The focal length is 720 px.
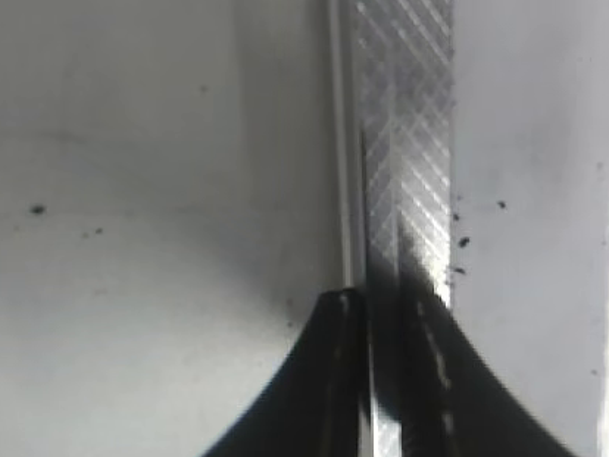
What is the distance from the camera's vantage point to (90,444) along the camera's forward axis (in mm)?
132

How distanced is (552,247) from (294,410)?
0.068m

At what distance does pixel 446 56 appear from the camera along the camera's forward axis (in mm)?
106

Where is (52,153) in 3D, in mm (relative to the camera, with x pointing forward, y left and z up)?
(110, 37, 11)

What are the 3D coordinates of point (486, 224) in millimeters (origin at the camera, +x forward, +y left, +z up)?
(127, -32, 1)

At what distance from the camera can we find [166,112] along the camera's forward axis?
111 millimetres

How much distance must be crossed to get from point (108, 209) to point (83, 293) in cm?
1.5

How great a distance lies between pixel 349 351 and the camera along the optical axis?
98 mm

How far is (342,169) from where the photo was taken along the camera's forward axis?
11.8 centimetres

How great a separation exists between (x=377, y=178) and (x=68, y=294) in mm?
53

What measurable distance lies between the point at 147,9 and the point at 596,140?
0.258ft

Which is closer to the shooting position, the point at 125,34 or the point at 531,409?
the point at 125,34

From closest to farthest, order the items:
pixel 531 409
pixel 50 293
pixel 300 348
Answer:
pixel 300 348 → pixel 50 293 → pixel 531 409

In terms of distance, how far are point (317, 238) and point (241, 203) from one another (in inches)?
0.56

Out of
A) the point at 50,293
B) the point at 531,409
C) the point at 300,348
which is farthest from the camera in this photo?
the point at 531,409

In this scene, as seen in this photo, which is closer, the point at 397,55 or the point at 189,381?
the point at 397,55

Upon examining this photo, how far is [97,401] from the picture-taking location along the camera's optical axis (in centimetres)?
12.9

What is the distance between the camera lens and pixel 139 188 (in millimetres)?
115

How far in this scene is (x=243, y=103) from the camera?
4.45 inches

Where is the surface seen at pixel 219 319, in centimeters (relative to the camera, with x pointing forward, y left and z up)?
(12.8, 1.4, -1.5)

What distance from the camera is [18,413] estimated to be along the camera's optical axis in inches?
5.01

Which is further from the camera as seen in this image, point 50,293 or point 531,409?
point 531,409

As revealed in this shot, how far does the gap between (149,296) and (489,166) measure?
0.200ft
